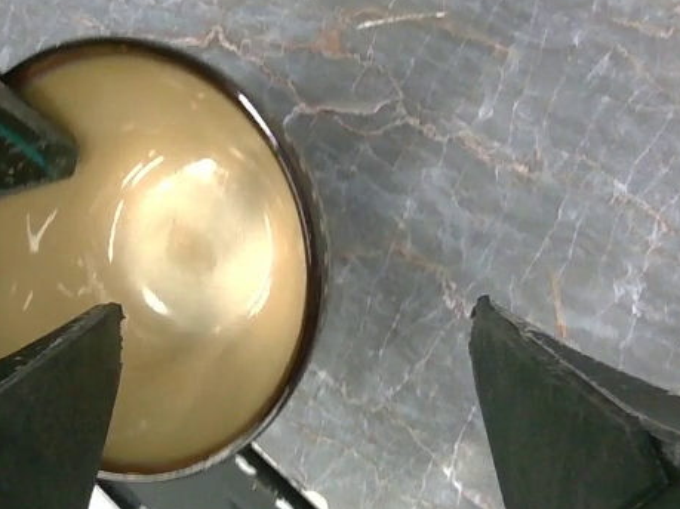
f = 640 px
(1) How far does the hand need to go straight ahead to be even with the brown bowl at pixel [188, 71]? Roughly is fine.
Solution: 2 inches
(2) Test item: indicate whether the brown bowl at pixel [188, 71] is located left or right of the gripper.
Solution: Left
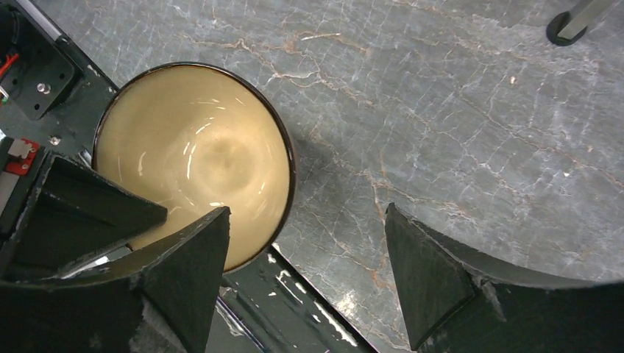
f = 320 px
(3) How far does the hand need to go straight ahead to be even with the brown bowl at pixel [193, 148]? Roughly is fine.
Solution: 3 inches
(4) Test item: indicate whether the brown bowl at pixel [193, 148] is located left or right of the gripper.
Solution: Left
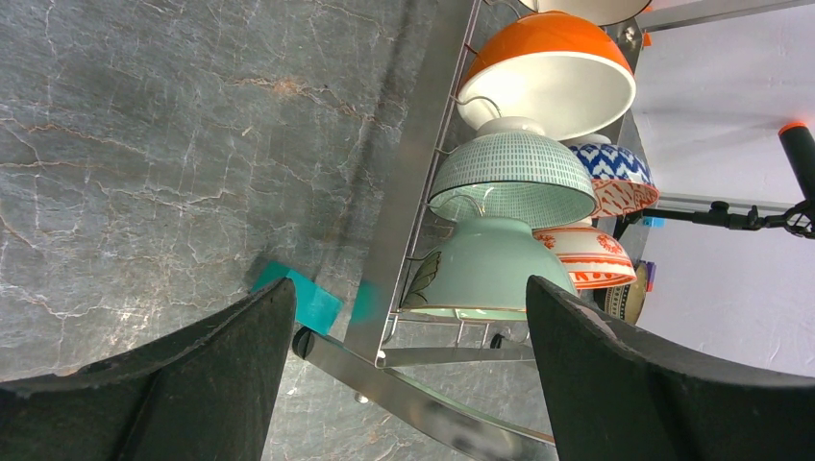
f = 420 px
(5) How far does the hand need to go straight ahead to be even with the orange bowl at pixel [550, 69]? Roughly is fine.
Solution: 7 inches
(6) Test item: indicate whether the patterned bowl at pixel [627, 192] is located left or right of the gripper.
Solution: Right
